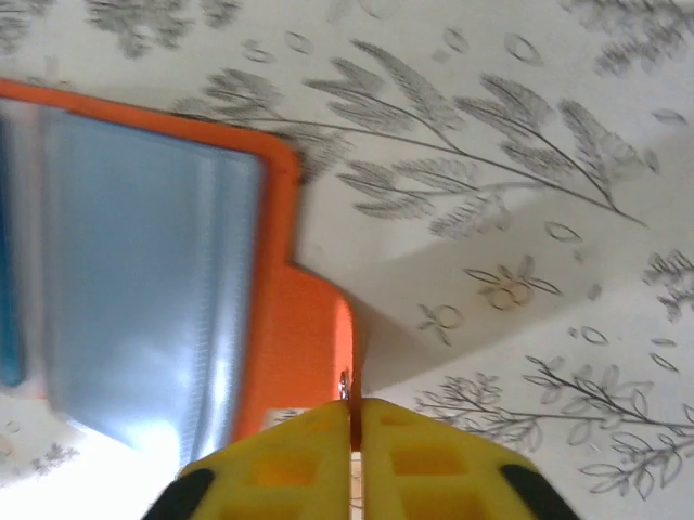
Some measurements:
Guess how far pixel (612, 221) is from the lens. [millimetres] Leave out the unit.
84

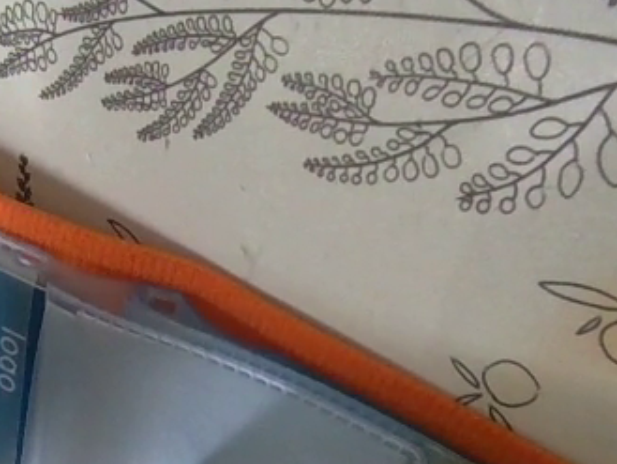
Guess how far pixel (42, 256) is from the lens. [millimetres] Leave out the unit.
100

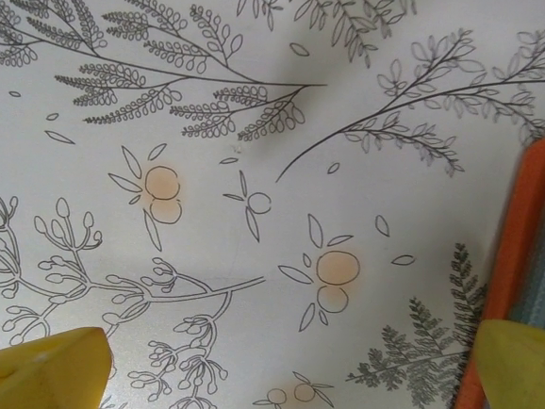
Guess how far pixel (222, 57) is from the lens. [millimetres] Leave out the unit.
103

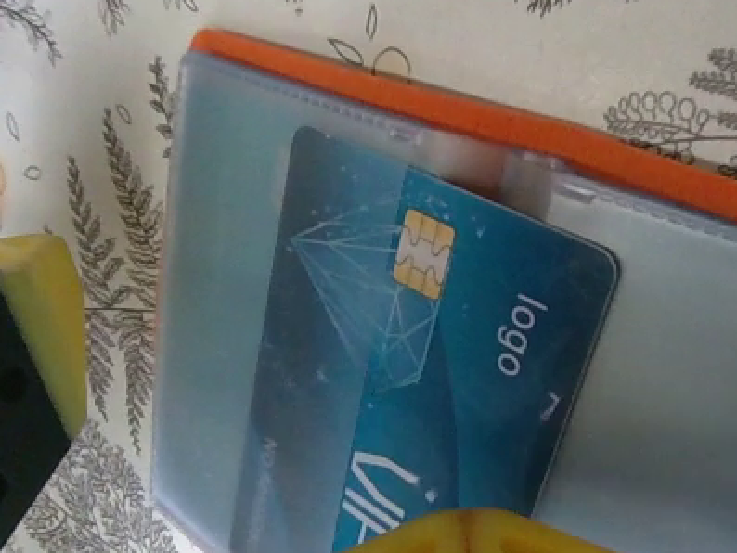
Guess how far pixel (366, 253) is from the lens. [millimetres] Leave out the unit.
112

